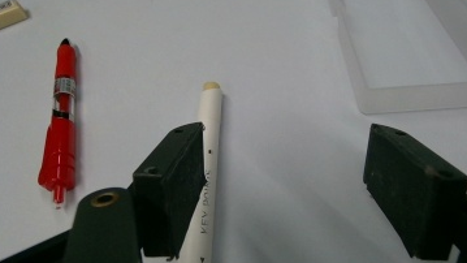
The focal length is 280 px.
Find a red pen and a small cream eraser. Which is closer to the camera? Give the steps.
Red pen: at (61, 124), depth ≈ 16.1 cm
Small cream eraser: at (4, 14), depth ≈ 25.4 cm
Depths: 16.1 < 25.4
Answer: red pen
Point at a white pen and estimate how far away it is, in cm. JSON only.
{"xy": [211, 180], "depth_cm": 12.9}
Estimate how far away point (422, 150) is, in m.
0.076
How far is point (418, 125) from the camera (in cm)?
14.2
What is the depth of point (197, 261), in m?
0.107
